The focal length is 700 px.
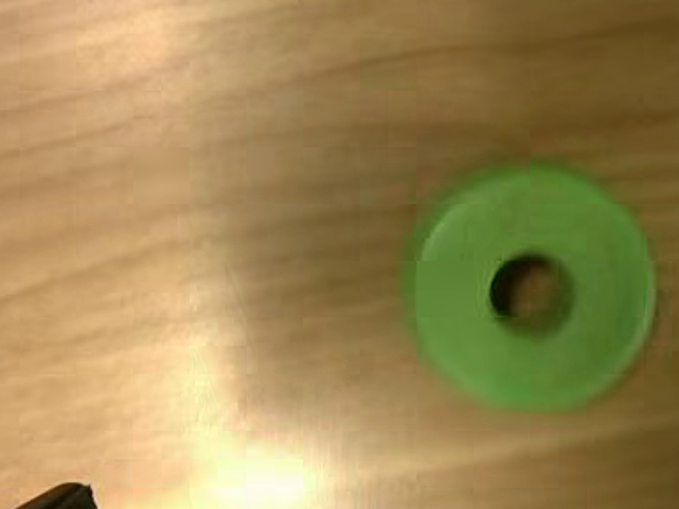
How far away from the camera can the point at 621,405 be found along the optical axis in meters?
0.151

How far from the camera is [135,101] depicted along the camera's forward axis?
6.05 inches

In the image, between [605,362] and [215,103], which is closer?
[605,362]

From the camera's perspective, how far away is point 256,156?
15.3 cm

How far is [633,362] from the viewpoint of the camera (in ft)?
0.491

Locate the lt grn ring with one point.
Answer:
[594, 289]

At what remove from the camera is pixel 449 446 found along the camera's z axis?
0.511 ft

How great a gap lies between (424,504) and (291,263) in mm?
64

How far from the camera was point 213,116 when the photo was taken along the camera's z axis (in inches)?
6.00

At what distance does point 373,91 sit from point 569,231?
0.051m

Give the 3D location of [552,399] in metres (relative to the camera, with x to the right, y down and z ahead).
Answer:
(0.042, 0.029, 0.134)

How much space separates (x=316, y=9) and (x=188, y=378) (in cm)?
8.5

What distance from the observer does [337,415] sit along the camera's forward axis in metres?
0.157

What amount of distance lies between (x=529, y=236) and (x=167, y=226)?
78mm

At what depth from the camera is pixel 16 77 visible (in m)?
0.155

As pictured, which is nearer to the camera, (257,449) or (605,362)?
(605,362)

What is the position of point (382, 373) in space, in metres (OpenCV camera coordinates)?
(0.010, 0.027, 0.155)
